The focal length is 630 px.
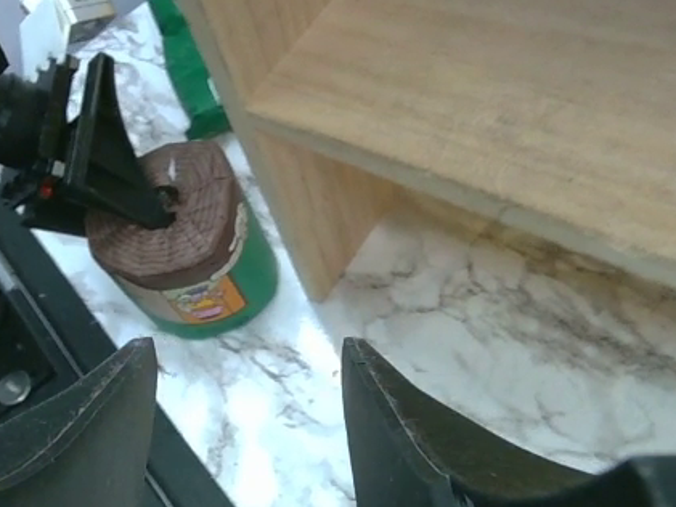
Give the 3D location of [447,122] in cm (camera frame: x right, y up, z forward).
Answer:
(4.7, 5.7, 28.2)

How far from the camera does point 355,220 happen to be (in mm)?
481

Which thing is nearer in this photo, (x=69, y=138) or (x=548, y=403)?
(x=69, y=138)

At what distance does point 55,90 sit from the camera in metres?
0.378

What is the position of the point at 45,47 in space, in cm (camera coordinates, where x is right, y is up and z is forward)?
(-19.8, 14.0, 41.1)

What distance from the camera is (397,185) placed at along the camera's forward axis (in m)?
0.523

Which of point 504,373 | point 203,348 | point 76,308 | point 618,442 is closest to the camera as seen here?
point 618,442

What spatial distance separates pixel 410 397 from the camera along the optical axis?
4.18 inches

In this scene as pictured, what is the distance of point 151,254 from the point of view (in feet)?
1.328

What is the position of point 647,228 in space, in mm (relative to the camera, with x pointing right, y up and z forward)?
(111, 9, 239)

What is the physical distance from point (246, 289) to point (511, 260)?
0.198m

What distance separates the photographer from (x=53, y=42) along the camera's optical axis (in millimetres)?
407

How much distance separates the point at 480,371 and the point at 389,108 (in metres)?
0.223

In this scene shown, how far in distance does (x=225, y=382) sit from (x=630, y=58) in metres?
0.332

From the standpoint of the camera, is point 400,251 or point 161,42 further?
point 161,42

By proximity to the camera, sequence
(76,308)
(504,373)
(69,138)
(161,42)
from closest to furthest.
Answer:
(69,138)
(504,373)
(76,308)
(161,42)

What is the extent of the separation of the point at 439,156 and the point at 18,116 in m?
0.252

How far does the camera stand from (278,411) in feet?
1.476

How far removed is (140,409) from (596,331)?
0.383 meters

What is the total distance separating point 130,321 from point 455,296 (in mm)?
262

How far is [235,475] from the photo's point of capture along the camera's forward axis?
1.410 feet

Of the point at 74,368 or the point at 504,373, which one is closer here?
the point at 504,373

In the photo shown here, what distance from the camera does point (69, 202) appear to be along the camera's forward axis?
415mm
